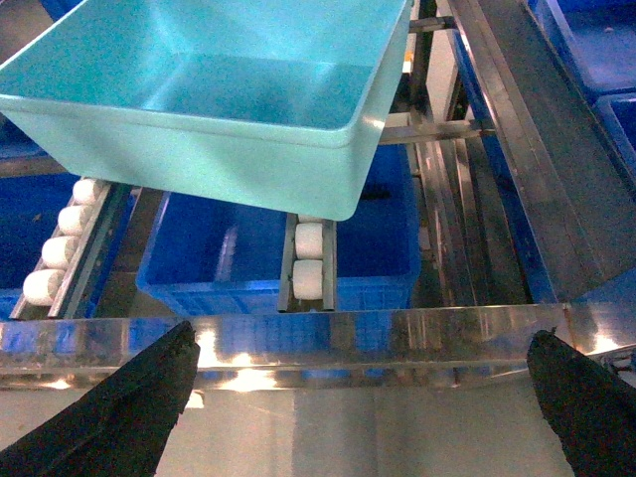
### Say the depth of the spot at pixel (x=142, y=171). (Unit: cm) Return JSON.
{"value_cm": 35.3}

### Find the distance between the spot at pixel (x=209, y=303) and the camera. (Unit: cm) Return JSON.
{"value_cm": 63.3}

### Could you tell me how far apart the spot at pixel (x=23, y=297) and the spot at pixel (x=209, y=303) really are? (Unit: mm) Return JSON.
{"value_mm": 307}

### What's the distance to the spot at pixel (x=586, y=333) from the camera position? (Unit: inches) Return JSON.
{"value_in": 9.9}

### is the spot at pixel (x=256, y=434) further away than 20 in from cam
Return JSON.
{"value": true}

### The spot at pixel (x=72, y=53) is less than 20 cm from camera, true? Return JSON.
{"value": false}

